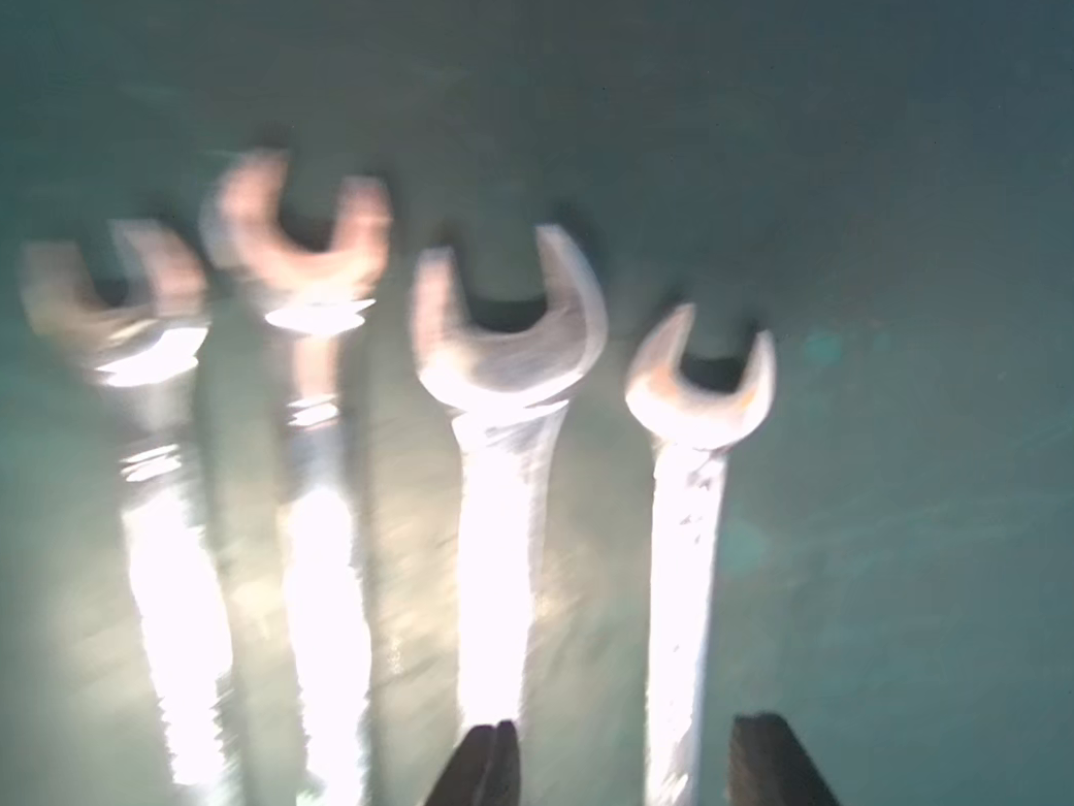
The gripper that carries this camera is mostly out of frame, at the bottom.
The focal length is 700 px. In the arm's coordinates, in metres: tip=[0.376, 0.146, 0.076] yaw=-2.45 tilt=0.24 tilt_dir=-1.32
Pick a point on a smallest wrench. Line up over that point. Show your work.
Smallest wrench: at (685, 606)
Spot straight below the gripper: (597, 571)
Error right in the image ≈ 0.020 m
Error up in the image ≈ -0.009 m
Image right, in the arm's axes = (cos(yaw), sin(yaw)) = (cos(-2.45), sin(-2.45)) = (-0.770, -0.638)
Image up, in the arm's axes = (-sin(yaw), cos(yaw)) = (0.638, -0.770)
Move = error right · image right + error up · image up = 0.020 · (-0.770, -0.638) + (-0.009) · (0.638, -0.770) = (-0.021, -0.006) m
New position = tip + move = (0.376, 0.146) + (-0.021, -0.006) = (0.355, 0.140) m
Distance to move = √((-0.021)² + (-0.006)²) = 0.022 m
Lined up already (within 0.02 m)? 0.022 ≥ 0.02, so no
